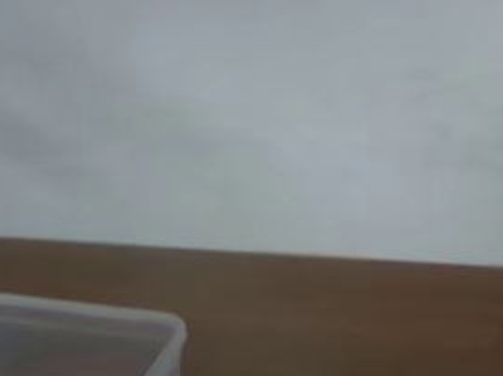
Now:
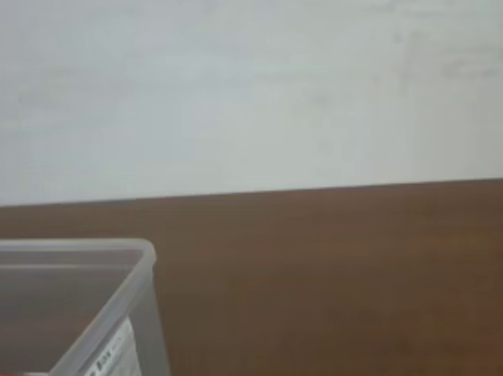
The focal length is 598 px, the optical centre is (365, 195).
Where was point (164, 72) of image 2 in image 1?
[200, 133]
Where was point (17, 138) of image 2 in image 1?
[52, 176]
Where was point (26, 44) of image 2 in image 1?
[74, 93]
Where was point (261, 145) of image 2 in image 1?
[283, 210]
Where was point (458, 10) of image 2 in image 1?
[483, 108]
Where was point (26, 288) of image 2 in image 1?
[58, 346]
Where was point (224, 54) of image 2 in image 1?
[259, 123]
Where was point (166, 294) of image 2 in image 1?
[180, 353]
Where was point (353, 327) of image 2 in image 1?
out of view
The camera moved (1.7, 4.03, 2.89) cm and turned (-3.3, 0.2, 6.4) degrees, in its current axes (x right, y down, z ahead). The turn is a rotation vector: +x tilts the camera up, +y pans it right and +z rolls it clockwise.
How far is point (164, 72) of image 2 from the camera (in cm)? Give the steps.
Match in image 1: (200, 133)
Lens distortion: small
Corrected for the turn = (200, 133) rotated by (3.3, -0.2, -6.4) degrees = (189, 117)
Parallax in y = 117 − 72 = 45 px
Pixels from centre = 117 − 195 = -78 px
Depth = (focal length × move down − pixels from centre × move ahead) ÷ parallax = (598 × 4.03 − (-78) × 2.89) ÷ 45 = (2409.94 − (-225.42)) ÷ 45 = 2635.36 ÷ 45 = 58.6 cm
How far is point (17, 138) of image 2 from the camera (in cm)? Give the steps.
Match in image 1: (52, 176)
Lens distortion: small
Corrected for the turn = (52, 176) rotated by (3.3, -0.2, -6.4) degrees = (47, 177)
Parallax in y = 177 − 138 = 39 px
Pixels from centre = 177 − 195 = -18 px
Depth = (focal length × move down − pixels from centre × move ahead) ÷ parallax = (598 × 4.03 − (-18) × 2.89) ÷ 39 = (2409.94 − (-52.02)) ÷ 39 = 2461.96 ÷ 39 = 63.1 cm
